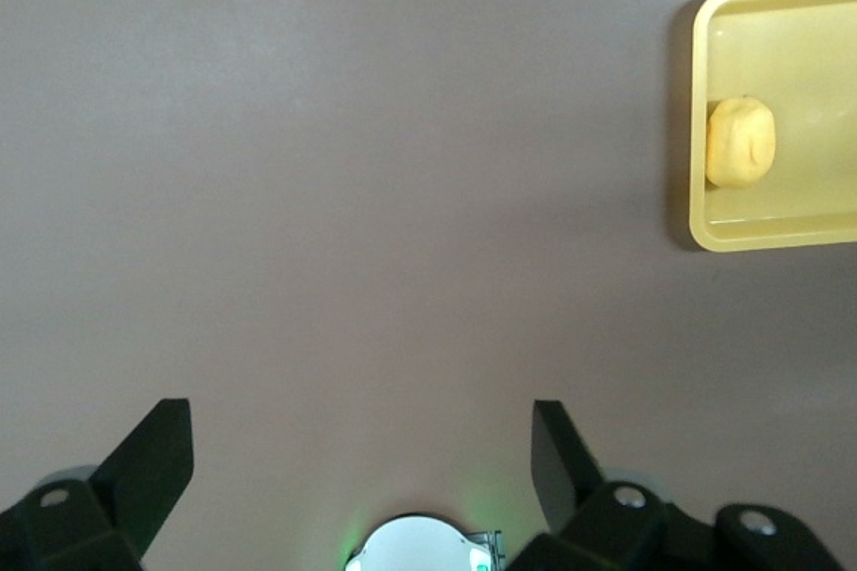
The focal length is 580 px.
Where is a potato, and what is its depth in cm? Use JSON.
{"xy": [742, 136], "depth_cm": 55.6}
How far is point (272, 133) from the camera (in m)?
0.62
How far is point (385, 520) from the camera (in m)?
0.72
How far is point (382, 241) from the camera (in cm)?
64.1
